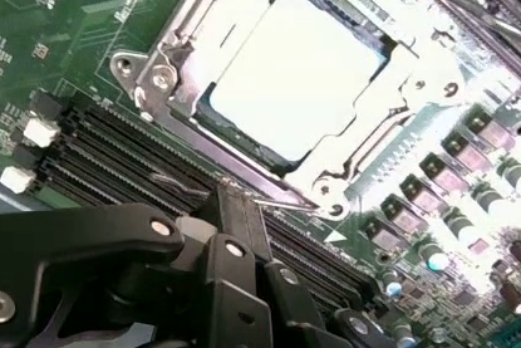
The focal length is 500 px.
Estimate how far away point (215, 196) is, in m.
0.153
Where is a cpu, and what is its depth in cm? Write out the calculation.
Position in the image: (295, 69)
Edges: (256, 139), (339, 23)
Size in the image = sqrt((339 - 256)^2 + (139 - 23)^2) = 143 px
Actual size: about 4.4 cm
Distance from the camera = focal length * actual size / size in the image = 500 * 4.4 / 143 = 15.4 cm
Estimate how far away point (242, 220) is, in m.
0.146
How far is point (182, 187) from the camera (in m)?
0.188
